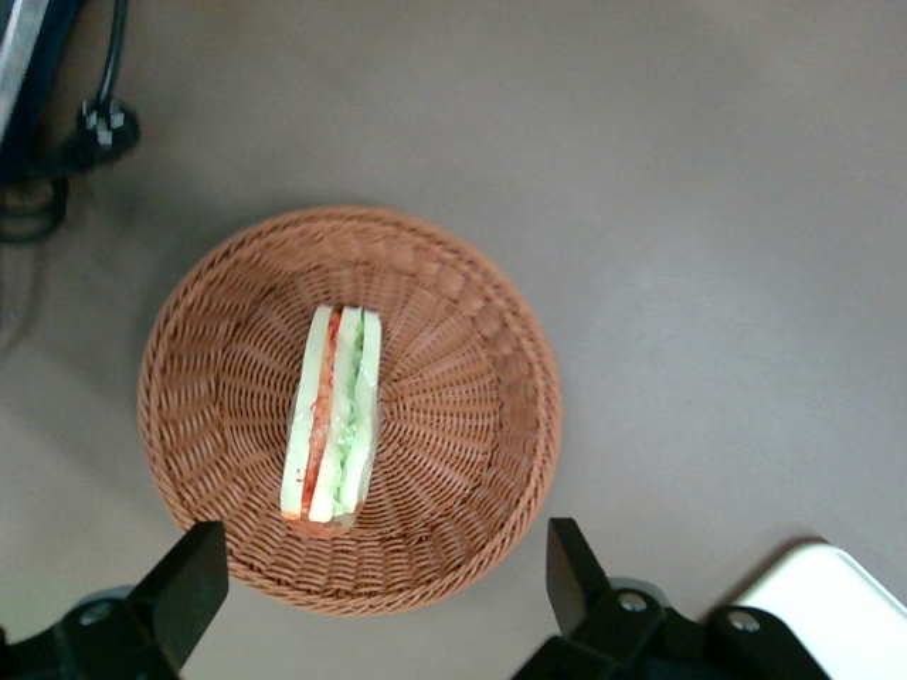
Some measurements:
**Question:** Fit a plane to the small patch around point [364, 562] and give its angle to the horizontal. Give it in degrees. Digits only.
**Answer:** 54

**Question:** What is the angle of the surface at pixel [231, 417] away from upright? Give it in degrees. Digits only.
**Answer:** 86

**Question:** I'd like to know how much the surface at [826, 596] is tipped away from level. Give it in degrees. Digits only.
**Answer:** 1

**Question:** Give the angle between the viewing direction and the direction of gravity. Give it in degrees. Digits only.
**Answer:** 8

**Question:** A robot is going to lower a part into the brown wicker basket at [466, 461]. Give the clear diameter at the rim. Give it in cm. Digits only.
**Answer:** 27.3

